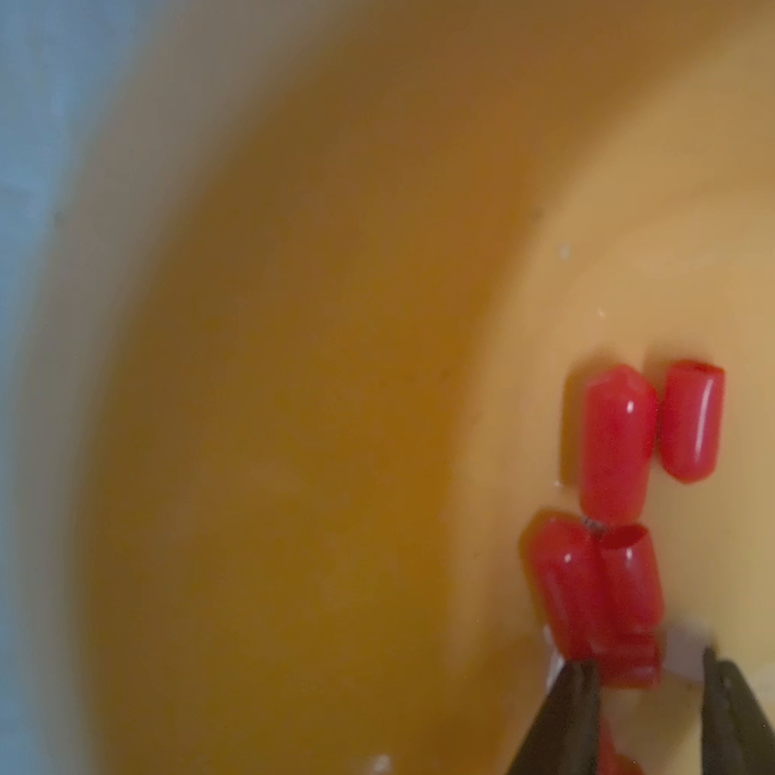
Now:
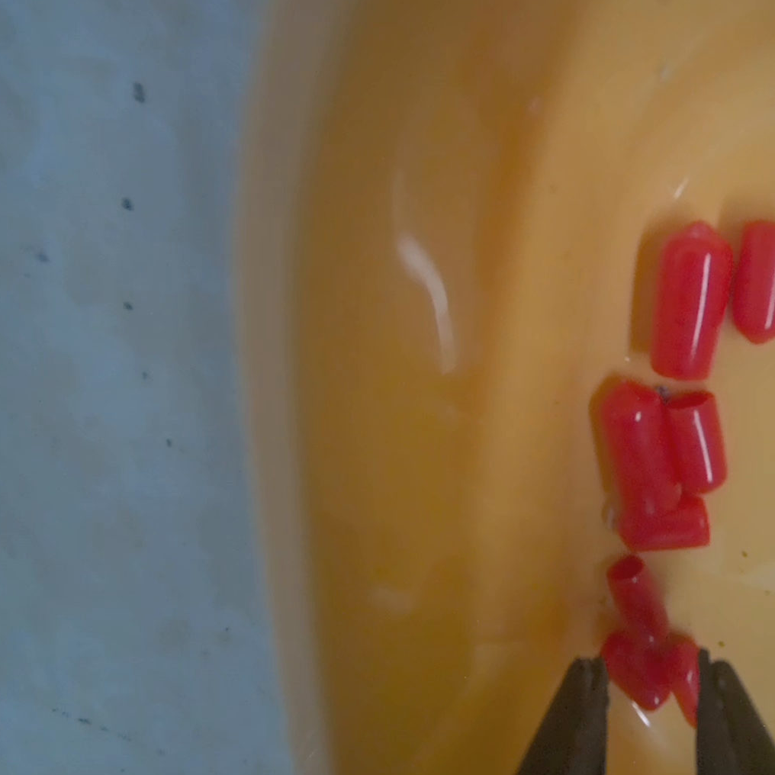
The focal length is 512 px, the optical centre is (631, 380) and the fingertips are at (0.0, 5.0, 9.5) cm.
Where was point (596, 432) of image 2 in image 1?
[528, 568]
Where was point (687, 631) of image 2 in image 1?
[637, 764]
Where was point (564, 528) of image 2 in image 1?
[502, 664]
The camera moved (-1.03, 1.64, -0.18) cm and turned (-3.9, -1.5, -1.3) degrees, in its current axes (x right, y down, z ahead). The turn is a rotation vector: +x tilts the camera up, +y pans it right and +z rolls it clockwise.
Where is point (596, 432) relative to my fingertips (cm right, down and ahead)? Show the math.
Same point in image 1: (528, 568)
Lens distortion: small, but non-square pixels can throw off triangulation
Depth ≈ 10.2 cm
Right of the camera = (x − centre x) × depth ÷ focal length = (596 − 631) × 10.2 ÷ 512 = -0.7 cm
Down from the camera = (y − centre y) × depth ÷ focal length = (432 − 380) × 10.2 ÷ 512 = 1.0 cm
Offset = (right, down, depth) − fingertips = (-0.7, 1.0, 10.2) − (0.0, 5.0, 9.5) = (-0.7, -4.0, 0.7) cm
Between the fingers? no
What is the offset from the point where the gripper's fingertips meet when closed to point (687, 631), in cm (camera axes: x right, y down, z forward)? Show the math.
Same point in image 1: (637, 764)
Lens distortion: small
Without the rotation = (637, 764) rotated by (3.9, 1.5, 1.3) degrees = (642, 712)
Parallax in y = 712 − 631 = 81 px
Pixels from centre = 712 − 380 = 332 px
Depth = (focal length × move down − pixels from centre × move ahead) ÷ parallax = (512 × 1.64 − 332 × (-0.18)) ÷ 81 = (839.68 − (-59.76)) ÷ 81 = 899.44 ÷ 81 = 11.1 cm
Right of the camera ≈ 1.2 cm
Down from the camera ≈ 5.1 cm
Offset = (right, down, depth) − fingertips = (1.2, 5.1, 11.1) − (0.0, 5.0, 9.5) = (1.2, 0.1, 1.6) cm
Between the fingers? maybe
